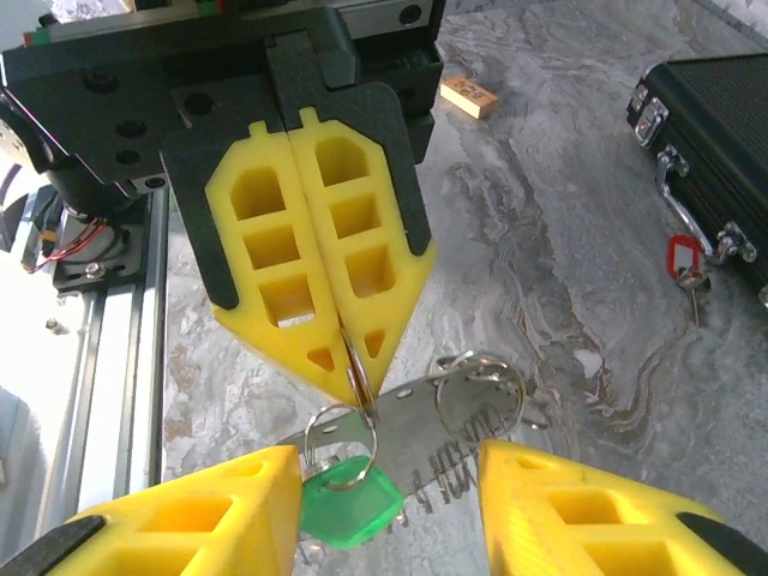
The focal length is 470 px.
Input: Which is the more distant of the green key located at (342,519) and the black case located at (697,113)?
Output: the black case
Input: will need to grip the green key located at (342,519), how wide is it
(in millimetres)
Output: 20 millimetres
